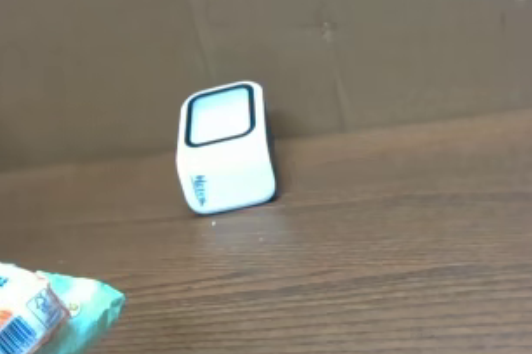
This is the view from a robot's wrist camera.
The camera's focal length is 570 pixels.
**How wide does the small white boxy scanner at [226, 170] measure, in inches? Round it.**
The width across the small white boxy scanner at [226, 170] works out to 4 in.

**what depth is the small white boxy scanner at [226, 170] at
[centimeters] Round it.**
The estimated depth of the small white boxy scanner at [226, 170] from the camera is 53 cm.

